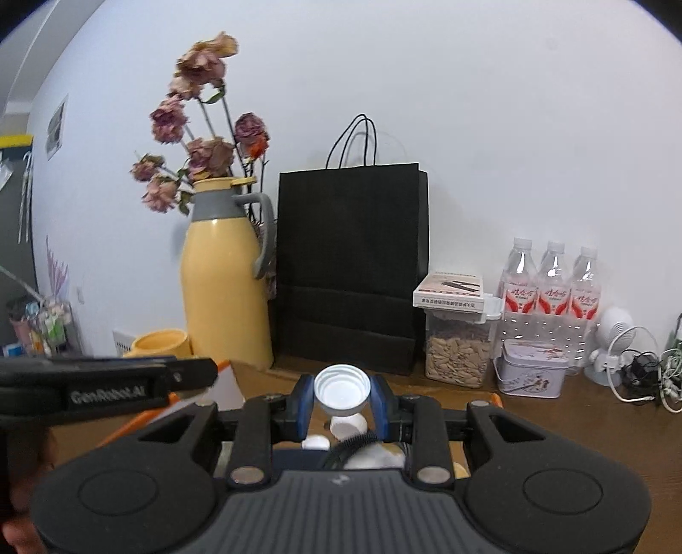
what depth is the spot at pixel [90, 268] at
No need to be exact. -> 110cm from the camera.
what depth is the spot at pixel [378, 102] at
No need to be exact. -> 51cm from the camera.
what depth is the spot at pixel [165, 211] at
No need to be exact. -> 51cm from the camera.
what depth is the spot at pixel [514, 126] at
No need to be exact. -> 43cm from the camera.
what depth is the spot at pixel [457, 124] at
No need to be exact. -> 47cm from the camera.
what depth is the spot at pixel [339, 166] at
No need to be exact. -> 57cm from the camera.
